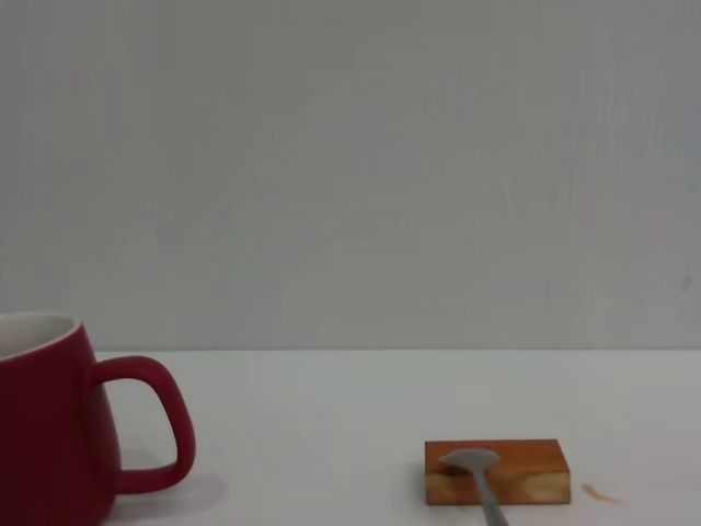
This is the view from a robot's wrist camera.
the spot at pixel (49, 31) camera distance ... 0.47 meters
depth at the spot at pixel (443, 285) ... 0.48 meters
straight-line distance the spot at pixel (354, 244) to the spot at pixel (49, 31) ... 0.26 meters
range to the spot at pixel (39, 464) ... 0.25 meters
the spot at pixel (354, 244) distance to camera ... 0.48 meters
